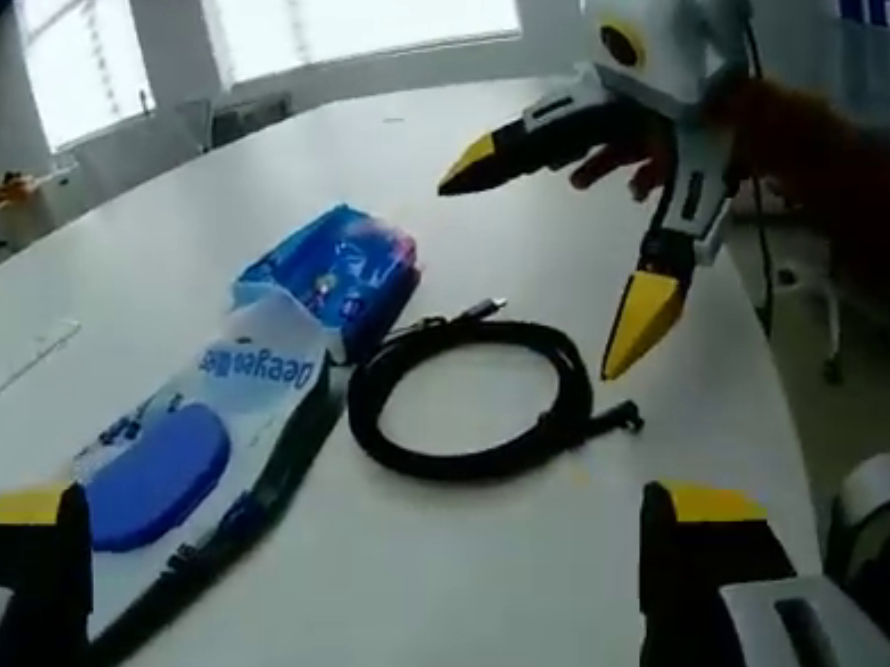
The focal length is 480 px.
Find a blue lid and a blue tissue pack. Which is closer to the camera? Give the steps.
Blue lid: pixel (165, 474), depth ≈ 20.5 cm
Blue tissue pack: pixel (347, 267), depth ≈ 33.7 cm
Comparison: 20.5 < 33.7
Closer: blue lid
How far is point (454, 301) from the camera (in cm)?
33.4
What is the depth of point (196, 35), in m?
2.553
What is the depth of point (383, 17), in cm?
214.7
